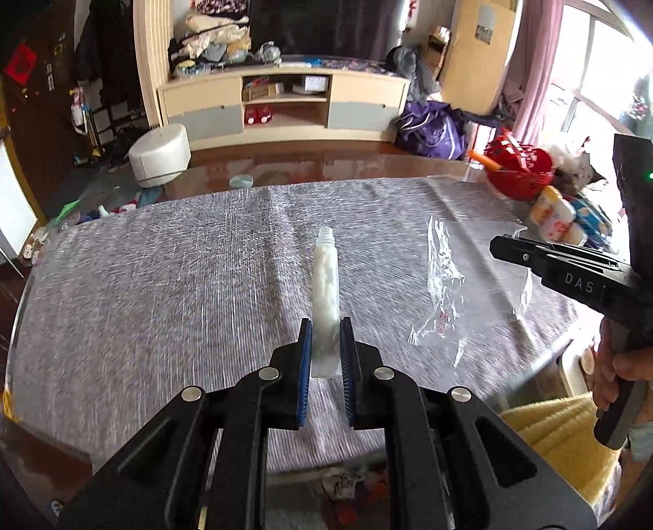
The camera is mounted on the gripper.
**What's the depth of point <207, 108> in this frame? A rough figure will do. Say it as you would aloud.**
One hundred ten centimetres

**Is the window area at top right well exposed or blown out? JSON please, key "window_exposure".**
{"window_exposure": "blown out"}

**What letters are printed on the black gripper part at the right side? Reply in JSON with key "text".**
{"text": "XE"}

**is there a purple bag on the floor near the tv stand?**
Yes, by its right end.

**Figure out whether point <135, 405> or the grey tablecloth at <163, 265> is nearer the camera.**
Point <135, 405>

